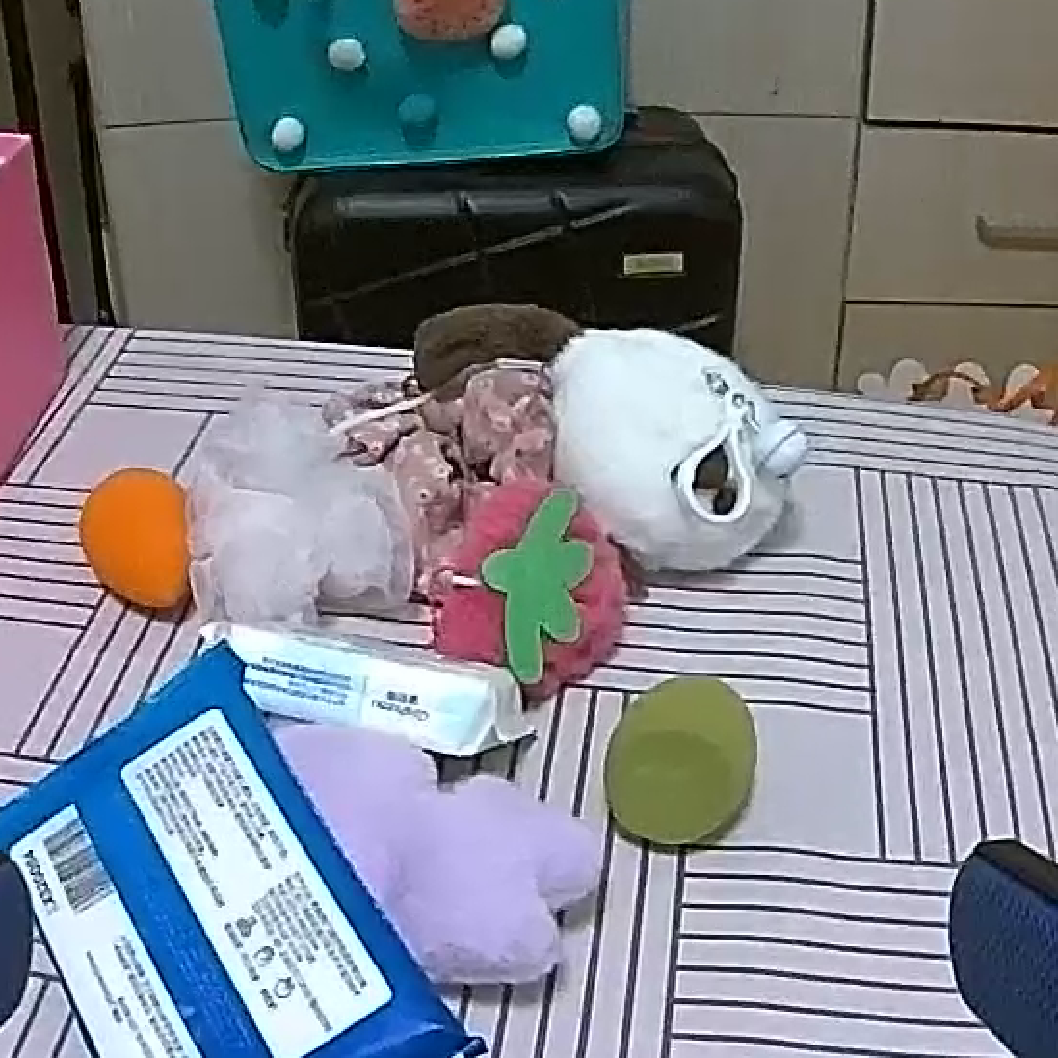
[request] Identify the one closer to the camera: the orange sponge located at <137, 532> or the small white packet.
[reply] the small white packet
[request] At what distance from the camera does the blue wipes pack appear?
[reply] 0.315 m
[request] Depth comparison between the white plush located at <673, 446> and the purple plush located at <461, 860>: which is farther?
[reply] the white plush
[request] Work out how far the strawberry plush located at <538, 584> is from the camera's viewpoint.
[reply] 0.417 m
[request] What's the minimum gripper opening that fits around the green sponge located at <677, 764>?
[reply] 0.041 m
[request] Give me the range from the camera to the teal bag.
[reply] 0.979 m
